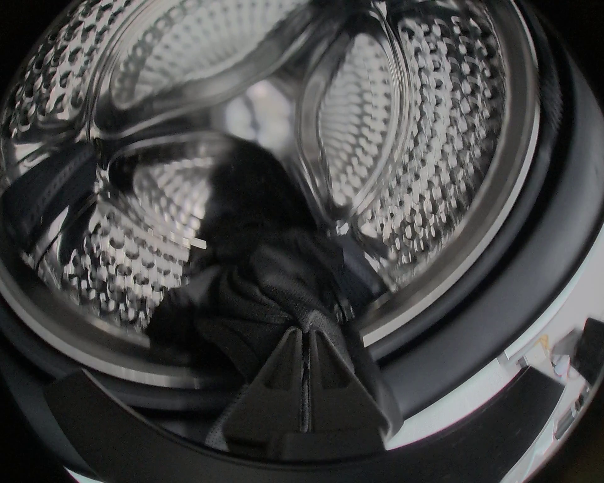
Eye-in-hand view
Need depth of point x=171, y=121 from the camera. Answer in mm. Roughly is fine. 132 mm
How far into the scene is point x=425, y=299, counting from the camera, in mm? Roughly is fine. 116 mm
Answer this for the image: point x=422, y=348 closer to the camera than point x=296, y=163? (Y/N) Y
is point x=313, y=108 nearer to camera compared to point x=378, y=338
(Y/N) N
Find the depth of point x=360, y=207. Answer in mm. Roughly is fine. 313 mm
What's the length of the vector from point x=422, y=348 to point x=296, y=163, in mm? Roughly is fine. 249 mm
